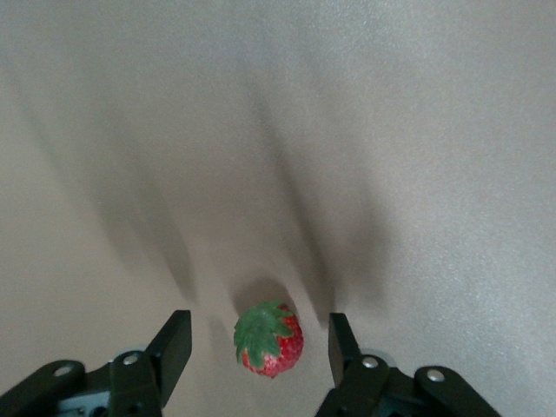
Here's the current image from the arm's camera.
So how far away from us is the spot at pixel <487, 95> in this picture? A rough figure will do.
approximately 13 cm

please estimate depth for the spot at pixel <127, 218>
A rough figure will do.
approximately 17 cm

Estimate the camera's range to the spot at pixel <423, 401>. A rough figure will do.
approximately 10 cm

Looking at this photo, would you say the spot at pixel <217, 380> is nearer to the camera than the spot at pixel <413, 340>?
no

Let me know the depth of the spot at pixel <81, 321>. A rough figure will do.
approximately 19 cm

Looking at this photo, what's the depth of the spot at pixel <167, 128>? A rough figure will do.
approximately 16 cm

